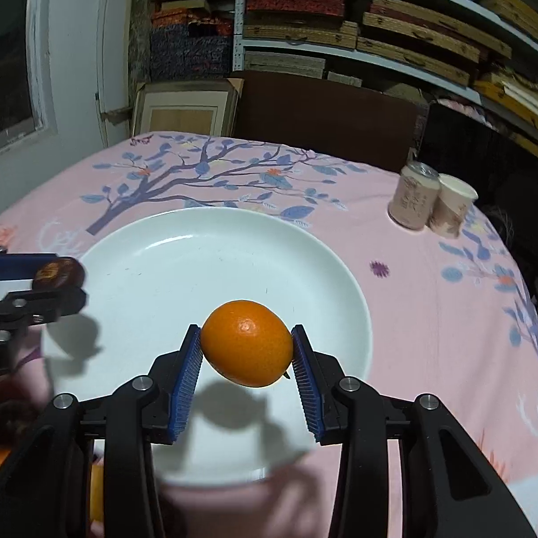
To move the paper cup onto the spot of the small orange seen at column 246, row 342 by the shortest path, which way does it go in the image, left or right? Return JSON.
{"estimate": "left"}
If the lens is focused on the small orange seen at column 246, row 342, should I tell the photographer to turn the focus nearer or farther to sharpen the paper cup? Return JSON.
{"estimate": "farther"}
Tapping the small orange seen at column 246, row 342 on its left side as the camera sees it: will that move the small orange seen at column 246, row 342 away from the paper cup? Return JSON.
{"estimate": "no"}
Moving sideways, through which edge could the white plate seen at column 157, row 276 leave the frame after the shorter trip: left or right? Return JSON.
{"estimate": "left"}
